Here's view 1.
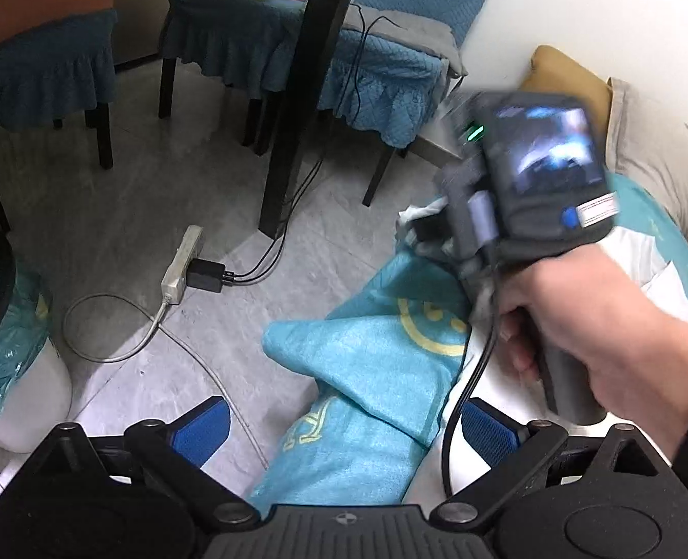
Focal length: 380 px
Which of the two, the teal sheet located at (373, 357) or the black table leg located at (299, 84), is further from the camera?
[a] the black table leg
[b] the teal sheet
[a]

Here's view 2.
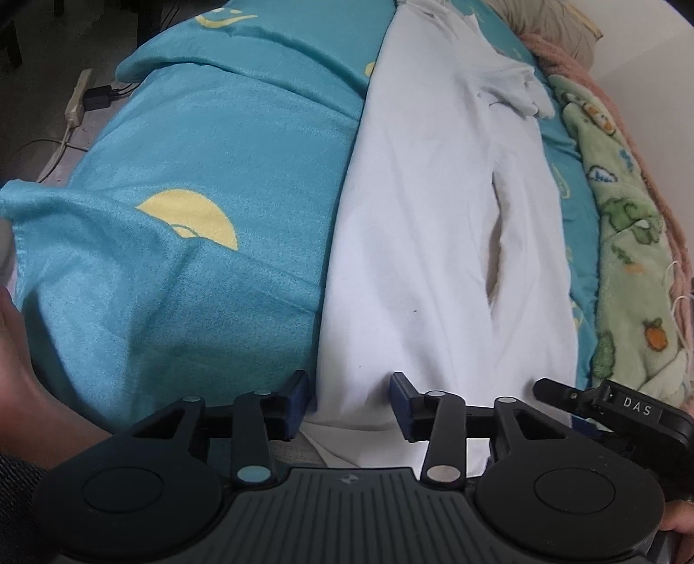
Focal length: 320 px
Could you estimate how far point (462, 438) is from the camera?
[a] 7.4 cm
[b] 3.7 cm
[a]

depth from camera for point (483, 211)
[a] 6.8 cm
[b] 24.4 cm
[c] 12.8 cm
[b]

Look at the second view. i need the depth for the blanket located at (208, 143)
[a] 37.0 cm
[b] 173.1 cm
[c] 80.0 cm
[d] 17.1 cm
[d]

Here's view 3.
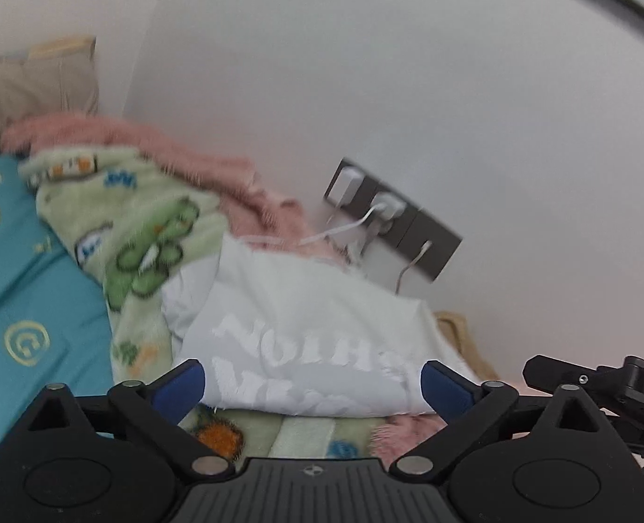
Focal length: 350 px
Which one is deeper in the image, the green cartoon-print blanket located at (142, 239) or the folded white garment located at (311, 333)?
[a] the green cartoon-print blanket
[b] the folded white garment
[a]

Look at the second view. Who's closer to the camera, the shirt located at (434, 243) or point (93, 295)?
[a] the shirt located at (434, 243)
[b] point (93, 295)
[b]

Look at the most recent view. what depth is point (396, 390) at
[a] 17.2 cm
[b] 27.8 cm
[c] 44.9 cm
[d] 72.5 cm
[b]

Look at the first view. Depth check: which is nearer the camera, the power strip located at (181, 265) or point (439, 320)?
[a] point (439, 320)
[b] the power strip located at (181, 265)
[a]

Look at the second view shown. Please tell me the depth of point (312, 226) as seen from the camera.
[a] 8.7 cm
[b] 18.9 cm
[b]

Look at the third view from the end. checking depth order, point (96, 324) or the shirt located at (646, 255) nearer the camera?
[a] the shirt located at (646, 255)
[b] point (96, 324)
[a]

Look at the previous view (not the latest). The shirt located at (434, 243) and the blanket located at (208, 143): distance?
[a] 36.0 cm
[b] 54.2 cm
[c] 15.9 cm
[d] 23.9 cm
[c]

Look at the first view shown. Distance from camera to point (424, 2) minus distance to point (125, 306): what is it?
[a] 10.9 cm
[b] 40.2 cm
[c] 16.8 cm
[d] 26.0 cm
[d]

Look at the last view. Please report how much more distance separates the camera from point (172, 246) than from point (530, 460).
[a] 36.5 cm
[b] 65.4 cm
[a]

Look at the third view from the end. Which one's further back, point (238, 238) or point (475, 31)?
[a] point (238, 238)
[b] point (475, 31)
[b]

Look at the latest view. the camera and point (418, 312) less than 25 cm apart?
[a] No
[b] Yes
[a]

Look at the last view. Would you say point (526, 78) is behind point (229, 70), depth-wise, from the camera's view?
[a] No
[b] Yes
[a]

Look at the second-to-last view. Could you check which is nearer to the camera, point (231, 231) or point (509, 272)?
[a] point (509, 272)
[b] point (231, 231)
[b]

